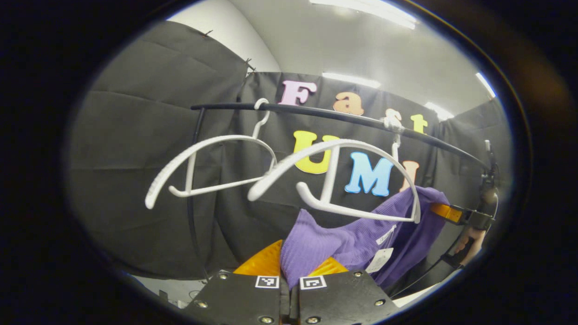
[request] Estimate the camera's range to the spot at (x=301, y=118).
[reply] 1.084 metres from the camera.
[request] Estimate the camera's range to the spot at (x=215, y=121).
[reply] 0.939 metres from the camera.
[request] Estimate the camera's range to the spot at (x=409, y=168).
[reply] 0.849 metres from the camera.
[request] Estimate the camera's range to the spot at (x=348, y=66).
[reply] 2.148 metres from the camera.
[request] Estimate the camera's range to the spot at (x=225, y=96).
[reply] 0.989 metres from the camera.
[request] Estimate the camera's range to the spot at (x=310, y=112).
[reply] 0.263 metres from the camera.
